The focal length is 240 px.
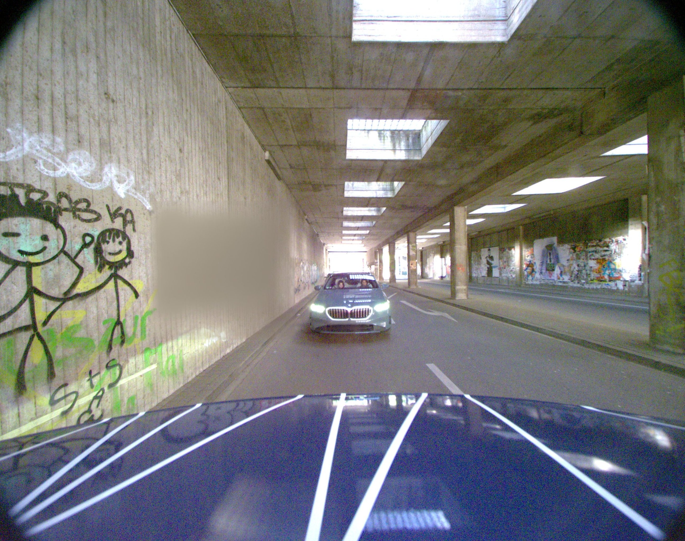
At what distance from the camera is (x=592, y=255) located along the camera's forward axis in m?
12.8

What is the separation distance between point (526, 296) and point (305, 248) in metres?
12.8

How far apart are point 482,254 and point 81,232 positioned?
2583 cm

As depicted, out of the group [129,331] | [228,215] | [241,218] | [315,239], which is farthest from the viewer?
[315,239]

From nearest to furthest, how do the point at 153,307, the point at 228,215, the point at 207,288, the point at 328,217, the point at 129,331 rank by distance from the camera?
the point at 129,331 < the point at 153,307 < the point at 207,288 < the point at 228,215 < the point at 328,217

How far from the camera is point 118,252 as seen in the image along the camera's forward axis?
7.63 feet

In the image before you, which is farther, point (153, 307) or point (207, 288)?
point (207, 288)

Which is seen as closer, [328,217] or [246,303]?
[246,303]

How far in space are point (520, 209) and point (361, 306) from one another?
1359cm

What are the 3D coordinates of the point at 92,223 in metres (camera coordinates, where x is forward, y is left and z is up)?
(2.09, 2.18, 0.43)

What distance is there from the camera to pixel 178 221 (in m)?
3.18

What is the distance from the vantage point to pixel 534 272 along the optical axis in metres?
16.7

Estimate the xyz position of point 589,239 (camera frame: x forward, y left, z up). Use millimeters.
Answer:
(12923, -13188, 1790)

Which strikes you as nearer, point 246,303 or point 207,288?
point 207,288

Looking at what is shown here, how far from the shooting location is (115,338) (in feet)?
7.43

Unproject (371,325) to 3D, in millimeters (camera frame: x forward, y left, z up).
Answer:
(4928, -571, -1064)

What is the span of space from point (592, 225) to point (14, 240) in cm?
1910

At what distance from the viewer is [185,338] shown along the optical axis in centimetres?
327

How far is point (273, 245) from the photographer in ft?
25.0

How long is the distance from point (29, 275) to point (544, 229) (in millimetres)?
20985

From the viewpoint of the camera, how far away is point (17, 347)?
1.54 m

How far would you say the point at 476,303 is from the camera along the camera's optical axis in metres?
10.1

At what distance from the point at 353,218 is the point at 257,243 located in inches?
380
